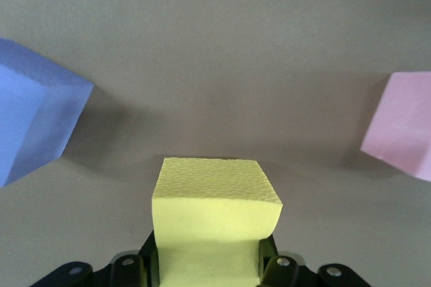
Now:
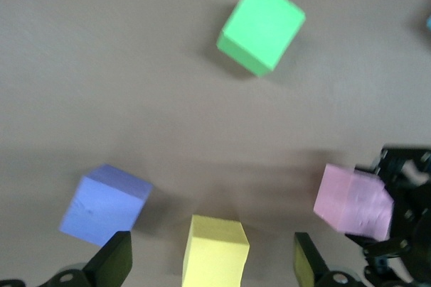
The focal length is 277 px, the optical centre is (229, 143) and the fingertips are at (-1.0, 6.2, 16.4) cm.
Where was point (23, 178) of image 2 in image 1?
out of view
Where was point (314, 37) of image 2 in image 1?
out of view
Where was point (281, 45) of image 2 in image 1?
out of view
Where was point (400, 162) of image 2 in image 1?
out of view
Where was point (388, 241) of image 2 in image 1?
out of view
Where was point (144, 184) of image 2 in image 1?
[75, 78]
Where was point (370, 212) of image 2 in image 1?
out of view
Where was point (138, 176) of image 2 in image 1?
[68, 67]
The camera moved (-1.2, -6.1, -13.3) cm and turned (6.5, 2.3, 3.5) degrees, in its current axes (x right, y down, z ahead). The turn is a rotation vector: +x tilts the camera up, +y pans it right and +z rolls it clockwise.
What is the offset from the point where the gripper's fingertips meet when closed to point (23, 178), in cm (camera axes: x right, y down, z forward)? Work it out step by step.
In image 1: out of view, so can't triangulate
Estimated depth ≈ 30.2 cm
Right of the camera ≈ -22.9 cm
Down from the camera ≈ 3.9 cm
Offset = (right, down, depth) - fingertips = (-22.9, 3.9, 30.2) - (-1.0, 6.2, 16.4) = (-21.9, -2.3, 13.8) cm
Between the fingers? no
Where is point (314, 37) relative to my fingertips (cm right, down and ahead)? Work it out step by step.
In image 1: out of view, so can't triangulate
Estimated depth ≈ 32.3 cm
Right of the camera = (x - centre x) * depth / focal length = (314 - 229) * 32.3 / 277 = 9.9 cm
Down from the camera = (y - centre y) * depth / focal length = (37 - 143) * 32.3 / 277 = -12.4 cm
Offset = (right, down, depth) - fingertips = (9.9, -12.4, 32.3) - (-1.0, 6.2, 16.4) = (10.9, -18.6, 15.9) cm
Between the fingers? no
